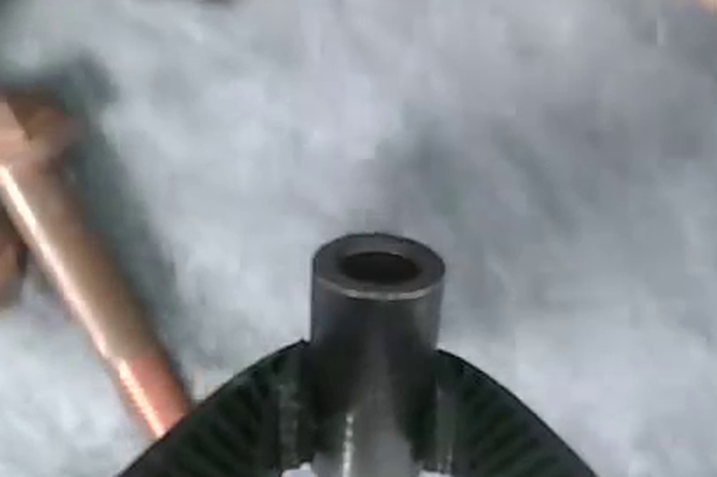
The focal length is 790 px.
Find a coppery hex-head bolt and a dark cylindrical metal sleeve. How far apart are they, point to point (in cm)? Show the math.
Coppery hex-head bolt: at (4, 142), depth ≈ 11.6 cm
Dark cylindrical metal sleeve: at (373, 451), depth ≈ 11.5 cm
Gap in the image plane ≈ 7.0 cm
Depth gap = 11.6 - 11.5 = 0.1 cm
Straight-line distance = √(gap in the image plane² + depth gap²) = √(7.0² + 0.1²) = 7.0 cm
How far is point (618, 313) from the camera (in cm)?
14.3
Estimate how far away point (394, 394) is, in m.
0.113
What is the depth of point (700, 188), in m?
0.133
